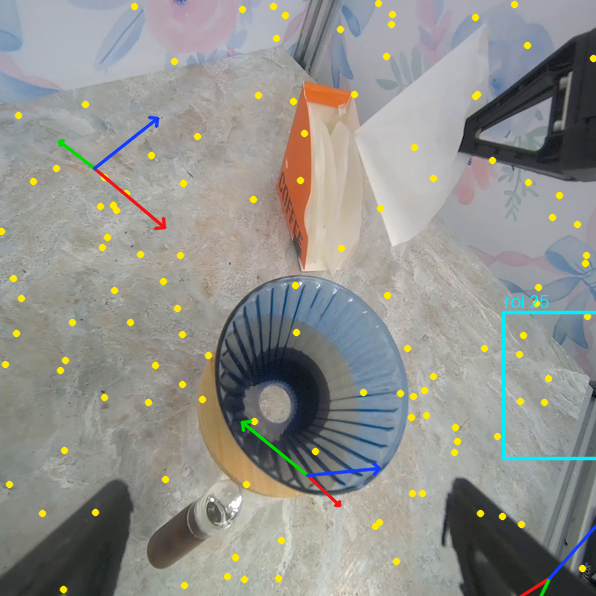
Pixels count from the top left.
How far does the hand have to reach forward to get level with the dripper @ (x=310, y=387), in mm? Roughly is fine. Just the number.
108
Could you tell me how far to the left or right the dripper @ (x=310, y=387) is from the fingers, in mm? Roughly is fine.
right by 15
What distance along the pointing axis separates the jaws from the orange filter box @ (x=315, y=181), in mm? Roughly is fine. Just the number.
288
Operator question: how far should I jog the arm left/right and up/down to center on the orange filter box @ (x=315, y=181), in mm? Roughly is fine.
right by 30, up by 41
